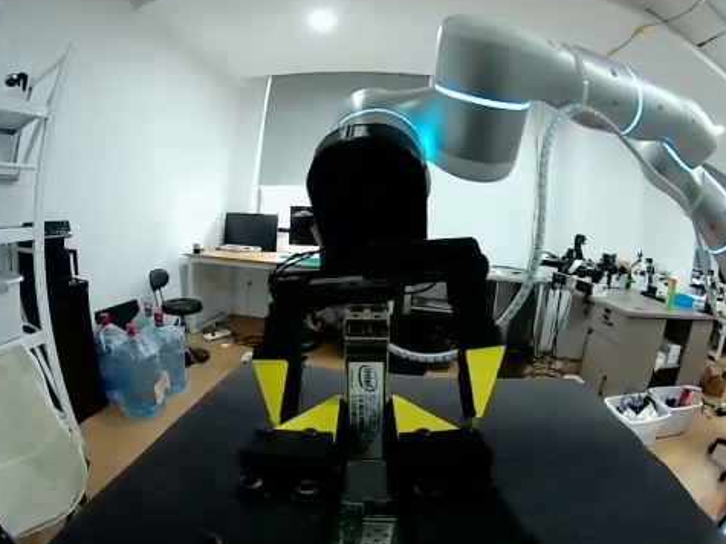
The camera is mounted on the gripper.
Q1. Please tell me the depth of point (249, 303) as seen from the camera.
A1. 3.23 m

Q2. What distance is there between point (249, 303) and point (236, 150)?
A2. 1.65 m

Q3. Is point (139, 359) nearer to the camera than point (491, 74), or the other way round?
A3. Point (491, 74)

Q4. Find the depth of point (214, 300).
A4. 3.02 m

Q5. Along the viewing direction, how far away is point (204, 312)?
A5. 2.82 m

